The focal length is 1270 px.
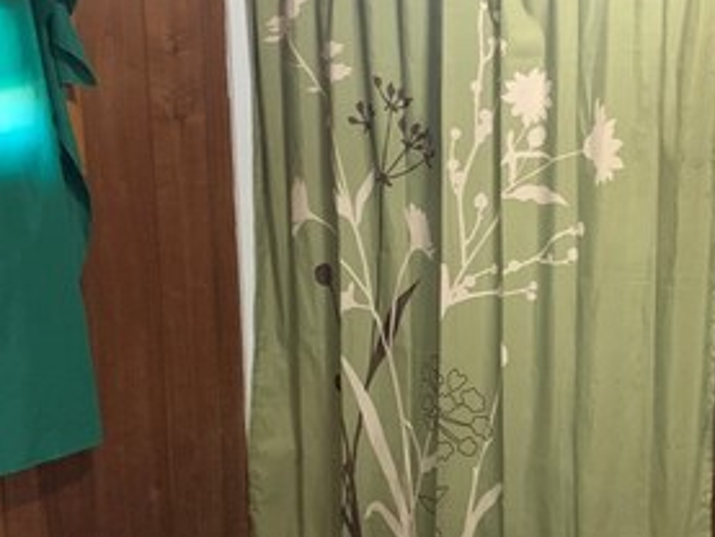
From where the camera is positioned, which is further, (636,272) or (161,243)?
(161,243)

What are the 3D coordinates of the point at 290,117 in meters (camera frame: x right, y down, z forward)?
(-0.17, -0.39, 3.37)

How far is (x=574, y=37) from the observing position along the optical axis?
2711mm

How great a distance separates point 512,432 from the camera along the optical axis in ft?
9.61

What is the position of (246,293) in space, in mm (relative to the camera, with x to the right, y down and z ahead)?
(-303, 69, 3503)

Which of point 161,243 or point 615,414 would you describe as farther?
point 161,243

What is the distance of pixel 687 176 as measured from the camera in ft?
8.38

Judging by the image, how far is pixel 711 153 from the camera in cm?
251

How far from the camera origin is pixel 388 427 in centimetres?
323

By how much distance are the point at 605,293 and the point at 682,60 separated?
512mm

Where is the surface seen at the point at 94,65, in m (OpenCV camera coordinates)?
(-0.63, -0.48, 3.10)

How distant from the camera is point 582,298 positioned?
9.08 ft

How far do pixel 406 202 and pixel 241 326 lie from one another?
67 cm

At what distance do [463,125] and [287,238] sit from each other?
0.70m

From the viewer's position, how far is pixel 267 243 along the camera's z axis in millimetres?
3474

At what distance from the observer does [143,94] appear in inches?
127

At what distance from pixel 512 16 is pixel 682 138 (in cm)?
50

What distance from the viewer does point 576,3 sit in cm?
270

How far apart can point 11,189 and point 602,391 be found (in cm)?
139

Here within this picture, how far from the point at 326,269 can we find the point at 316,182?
0.76ft
